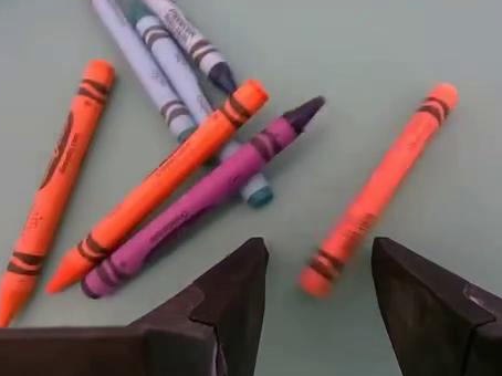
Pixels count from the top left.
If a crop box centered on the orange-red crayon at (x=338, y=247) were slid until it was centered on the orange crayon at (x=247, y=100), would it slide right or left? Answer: left
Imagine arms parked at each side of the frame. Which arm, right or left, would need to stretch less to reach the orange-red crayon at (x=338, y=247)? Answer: right
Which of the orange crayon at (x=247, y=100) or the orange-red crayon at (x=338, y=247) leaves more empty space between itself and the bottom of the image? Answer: the orange crayon
